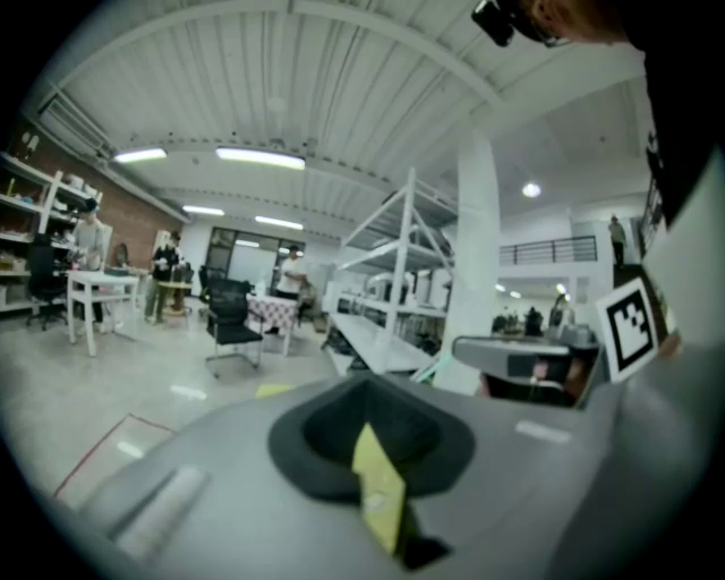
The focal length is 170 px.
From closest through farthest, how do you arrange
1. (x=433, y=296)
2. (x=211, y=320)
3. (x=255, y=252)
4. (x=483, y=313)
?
(x=483, y=313)
(x=211, y=320)
(x=255, y=252)
(x=433, y=296)

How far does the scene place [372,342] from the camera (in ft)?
5.120

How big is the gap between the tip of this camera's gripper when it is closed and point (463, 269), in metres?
1.171

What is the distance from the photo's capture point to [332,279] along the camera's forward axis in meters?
5.399

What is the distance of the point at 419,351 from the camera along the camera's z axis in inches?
57.24

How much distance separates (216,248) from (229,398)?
15.393 feet

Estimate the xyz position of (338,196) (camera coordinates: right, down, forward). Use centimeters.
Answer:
(-49.6, -182.4, 305.4)

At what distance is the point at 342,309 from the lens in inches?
206.61

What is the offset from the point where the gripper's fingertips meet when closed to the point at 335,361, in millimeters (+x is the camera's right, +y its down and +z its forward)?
(-336, 796, 1803)

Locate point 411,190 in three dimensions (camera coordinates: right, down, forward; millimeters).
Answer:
(316, -655, 1009)

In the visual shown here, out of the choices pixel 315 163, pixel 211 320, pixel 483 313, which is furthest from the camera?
pixel 315 163

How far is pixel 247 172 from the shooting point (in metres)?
2.348

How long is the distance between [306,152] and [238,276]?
3.815 meters

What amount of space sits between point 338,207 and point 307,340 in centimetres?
285.0

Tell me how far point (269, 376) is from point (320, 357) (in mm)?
886

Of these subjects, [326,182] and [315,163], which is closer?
[315,163]

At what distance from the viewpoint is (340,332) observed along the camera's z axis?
8.423 feet

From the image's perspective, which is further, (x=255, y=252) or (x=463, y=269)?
(x=255, y=252)

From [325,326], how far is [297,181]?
317.7 centimetres

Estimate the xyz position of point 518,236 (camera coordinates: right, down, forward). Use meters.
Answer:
(5.402, -1.894, 4.616)

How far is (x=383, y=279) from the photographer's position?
1.308 metres

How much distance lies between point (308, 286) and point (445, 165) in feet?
13.732

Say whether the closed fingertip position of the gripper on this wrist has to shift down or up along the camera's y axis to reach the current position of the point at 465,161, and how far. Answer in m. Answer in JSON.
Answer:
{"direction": "up", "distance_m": 1.103}

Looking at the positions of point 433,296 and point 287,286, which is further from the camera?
point 433,296

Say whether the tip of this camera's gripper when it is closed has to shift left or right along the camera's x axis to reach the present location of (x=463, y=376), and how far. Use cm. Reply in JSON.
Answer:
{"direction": "right", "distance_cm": 64.7}

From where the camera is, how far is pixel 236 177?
2.453 metres

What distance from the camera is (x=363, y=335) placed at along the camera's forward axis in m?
1.747
